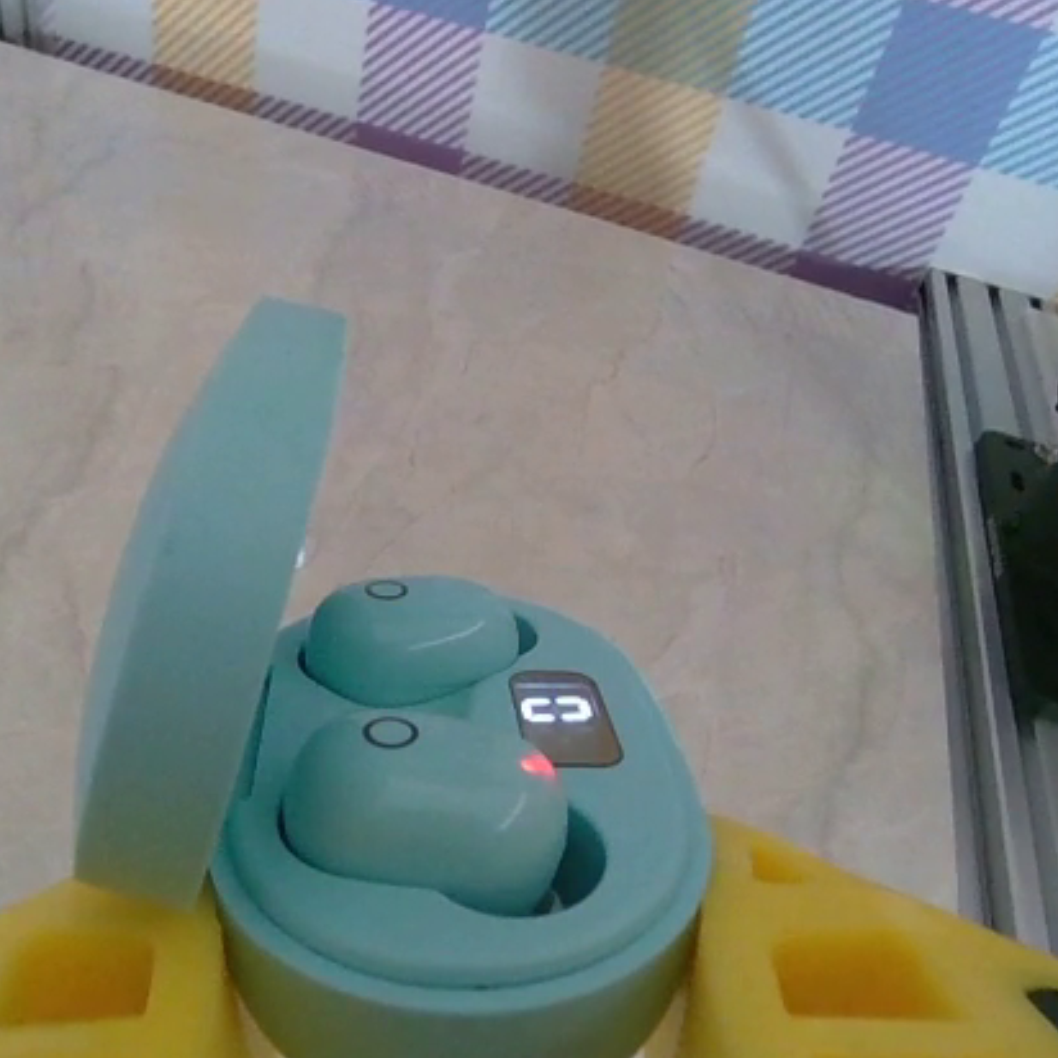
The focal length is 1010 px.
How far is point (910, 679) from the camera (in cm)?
41.1
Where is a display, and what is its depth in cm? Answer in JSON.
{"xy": [563, 720], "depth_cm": 8.8}
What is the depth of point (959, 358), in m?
0.625
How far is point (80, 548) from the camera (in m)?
0.392
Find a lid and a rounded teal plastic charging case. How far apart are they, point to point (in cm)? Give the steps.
Lid: at (199, 599), depth ≈ 5.8 cm
Rounded teal plastic charging case: at (427, 1005), depth ≈ 6.1 cm
Difference across the image ≈ 2.8 cm
Depth difference = 6.1 - 5.8 = 0.3 cm
Straight-line distance = √(difference across the image² + depth difference²) = √(2.8² + 0.3²) = 2.8 cm
